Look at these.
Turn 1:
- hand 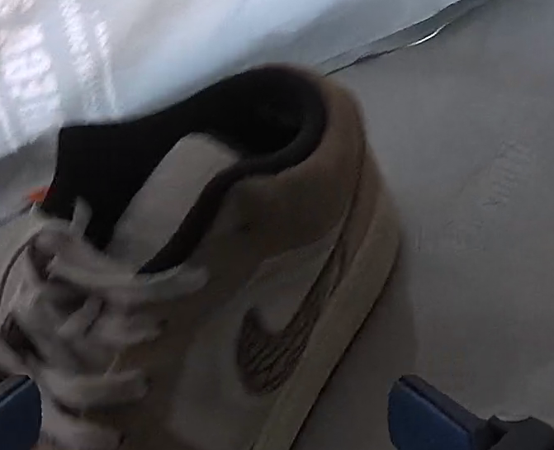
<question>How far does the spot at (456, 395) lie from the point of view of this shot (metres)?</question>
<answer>0.209 m, roughly.</answer>
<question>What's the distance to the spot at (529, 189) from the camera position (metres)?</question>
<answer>Approximately 0.264 m.</answer>
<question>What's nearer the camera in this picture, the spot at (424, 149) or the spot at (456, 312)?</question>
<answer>It's the spot at (456, 312).</answer>
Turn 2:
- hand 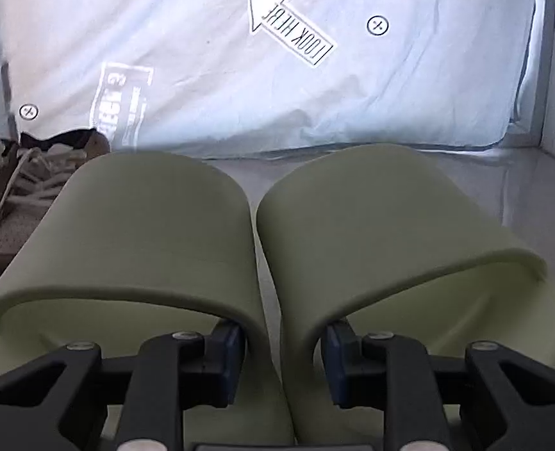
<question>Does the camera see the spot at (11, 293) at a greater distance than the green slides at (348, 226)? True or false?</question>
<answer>False</answer>
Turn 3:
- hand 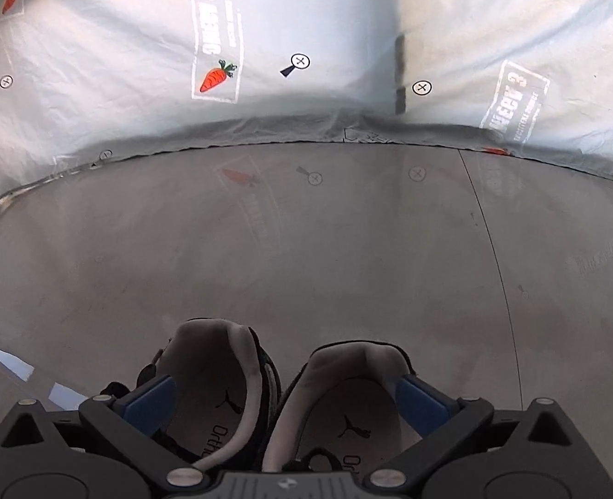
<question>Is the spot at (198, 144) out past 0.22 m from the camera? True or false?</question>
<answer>True</answer>
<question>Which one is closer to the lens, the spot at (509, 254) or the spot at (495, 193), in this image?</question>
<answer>the spot at (509, 254)</answer>
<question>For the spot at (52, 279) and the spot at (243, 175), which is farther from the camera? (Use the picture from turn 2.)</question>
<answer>The spot at (243, 175), it's more distant.</answer>
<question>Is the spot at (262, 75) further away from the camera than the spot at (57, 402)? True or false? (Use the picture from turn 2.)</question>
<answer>True</answer>
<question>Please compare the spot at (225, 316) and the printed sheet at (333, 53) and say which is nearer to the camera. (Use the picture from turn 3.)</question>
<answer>Looks like the spot at (225, 316).</answer>
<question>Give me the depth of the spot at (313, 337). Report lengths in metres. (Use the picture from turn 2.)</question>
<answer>Depth: 0.127 m.</answer>
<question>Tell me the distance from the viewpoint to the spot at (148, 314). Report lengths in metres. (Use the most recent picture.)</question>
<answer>The depth is 0.291 m.</answer>
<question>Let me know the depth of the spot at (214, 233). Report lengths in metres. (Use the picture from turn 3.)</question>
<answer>About 0.366 m from the camera.</answer>
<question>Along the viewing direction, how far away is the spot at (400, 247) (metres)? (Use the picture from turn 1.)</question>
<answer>It's roughly 0.264 m from the lens.</answer>
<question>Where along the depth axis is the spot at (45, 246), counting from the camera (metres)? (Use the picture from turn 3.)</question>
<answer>Approximately 0.409 m.</answer>
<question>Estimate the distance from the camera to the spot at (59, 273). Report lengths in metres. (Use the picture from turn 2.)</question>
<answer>Roughly 0.115 m from the viewpoint.</answer>
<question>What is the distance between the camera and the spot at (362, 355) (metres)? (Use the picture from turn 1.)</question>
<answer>0.232 m or so.</answer>
